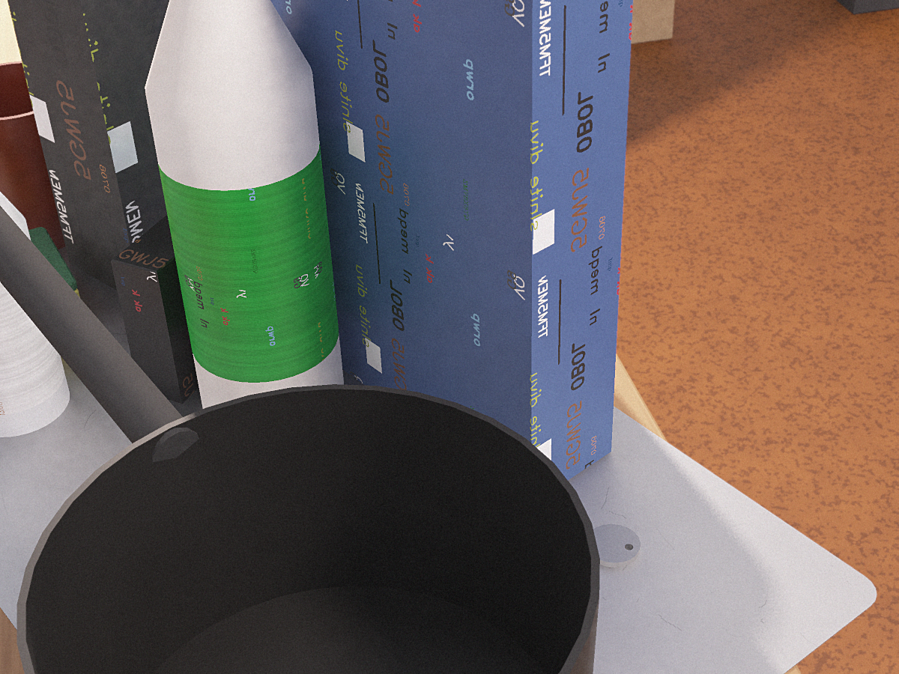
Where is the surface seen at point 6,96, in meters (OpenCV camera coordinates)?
(-0.278, -0.151, 0.860)

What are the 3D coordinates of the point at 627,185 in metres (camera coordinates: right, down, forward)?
(0.318, -0.271, 2.442)

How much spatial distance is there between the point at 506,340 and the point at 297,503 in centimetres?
11.9

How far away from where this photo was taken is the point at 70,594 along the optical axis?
510 millimetres

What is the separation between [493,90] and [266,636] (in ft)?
0.83

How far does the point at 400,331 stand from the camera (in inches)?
26.97

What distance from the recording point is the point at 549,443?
647 mm

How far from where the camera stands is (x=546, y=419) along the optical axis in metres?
0.64

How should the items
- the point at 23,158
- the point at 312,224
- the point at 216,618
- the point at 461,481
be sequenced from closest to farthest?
1. the point at 461,481
2. the point at 216,618
3. the point at 312,224
4. the point at 23,158

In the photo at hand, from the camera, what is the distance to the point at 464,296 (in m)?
0.63

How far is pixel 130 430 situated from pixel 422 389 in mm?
187

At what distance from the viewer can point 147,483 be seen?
0.54 m

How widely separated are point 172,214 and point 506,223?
16.6 centimetres

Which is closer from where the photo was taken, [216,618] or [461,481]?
[461,481]

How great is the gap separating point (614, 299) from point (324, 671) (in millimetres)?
211

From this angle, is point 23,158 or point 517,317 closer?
point 517,317

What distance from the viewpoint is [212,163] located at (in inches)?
23.91

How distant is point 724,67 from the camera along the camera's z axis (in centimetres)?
281.5

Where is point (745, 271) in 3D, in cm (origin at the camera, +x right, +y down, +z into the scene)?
(47.7, -10.6, 220.9)

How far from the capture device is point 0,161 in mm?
810

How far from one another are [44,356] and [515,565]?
0.945 feet

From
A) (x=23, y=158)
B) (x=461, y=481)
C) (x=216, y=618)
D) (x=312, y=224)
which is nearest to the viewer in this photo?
(x=461, y=481)
